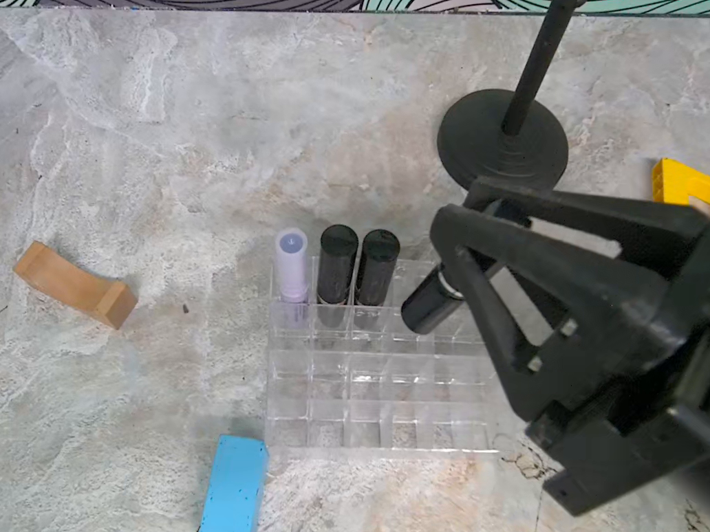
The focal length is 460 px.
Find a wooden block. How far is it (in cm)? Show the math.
Position in the image: (98, 295)
Edges: (21, 257), (130, 311)
Apparent span = √((130 - 21)² + (311 - 257)²) = 122 px
Actual span ≈ 8.1 cm
Distance from the camera = focal length × actual span / apparent span = 460 × 8.1 / 122 = 30.5 cm
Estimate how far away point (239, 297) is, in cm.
33.9
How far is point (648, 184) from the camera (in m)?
0.408
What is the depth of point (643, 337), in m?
0.133
